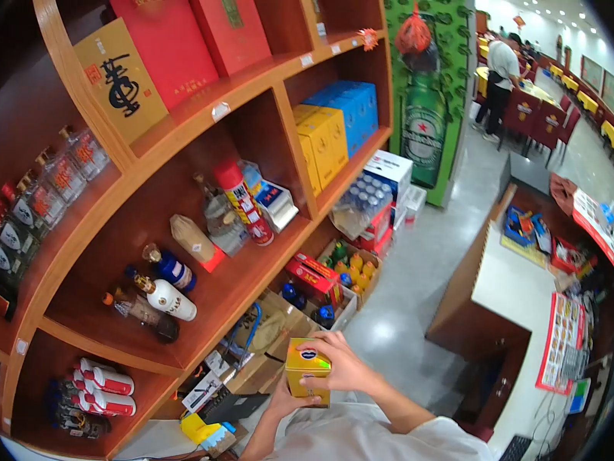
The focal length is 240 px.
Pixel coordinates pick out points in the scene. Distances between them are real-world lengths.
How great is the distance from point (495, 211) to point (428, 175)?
2.935 ft

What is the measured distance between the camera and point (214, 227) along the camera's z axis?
69.3cm

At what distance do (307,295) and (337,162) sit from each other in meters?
0.843

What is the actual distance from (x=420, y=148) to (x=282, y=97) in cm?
152.0

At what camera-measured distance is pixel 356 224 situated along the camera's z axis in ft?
4.074

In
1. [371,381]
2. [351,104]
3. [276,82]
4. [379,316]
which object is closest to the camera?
[371,381]

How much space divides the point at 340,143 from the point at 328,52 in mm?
365

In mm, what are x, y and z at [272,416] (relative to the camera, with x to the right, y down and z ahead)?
(-70, 410, 399)

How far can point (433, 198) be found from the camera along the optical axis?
1.795 metres

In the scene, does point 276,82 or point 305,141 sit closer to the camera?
point 276,82

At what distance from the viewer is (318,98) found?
2.757ft

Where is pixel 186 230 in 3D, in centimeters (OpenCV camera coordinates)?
(-33.5, 0.1, 60.0)

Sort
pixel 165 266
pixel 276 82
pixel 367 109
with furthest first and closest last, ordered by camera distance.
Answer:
pixel 367 109
pixel 165 266
pixel 276 82

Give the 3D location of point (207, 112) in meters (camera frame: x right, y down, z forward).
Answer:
(-0.161, -0.194, 0.329)

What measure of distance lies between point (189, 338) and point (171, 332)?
5.8 centimetres

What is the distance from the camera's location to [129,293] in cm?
52.1

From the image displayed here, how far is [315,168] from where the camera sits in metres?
0.756

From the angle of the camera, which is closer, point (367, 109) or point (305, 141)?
point (305, 141)

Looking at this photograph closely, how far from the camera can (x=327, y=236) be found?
1.621m

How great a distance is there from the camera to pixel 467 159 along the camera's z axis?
93.85 inches

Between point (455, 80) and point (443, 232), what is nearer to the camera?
point (455, 80)

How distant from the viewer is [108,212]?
0.249 m

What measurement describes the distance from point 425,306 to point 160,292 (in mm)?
1603
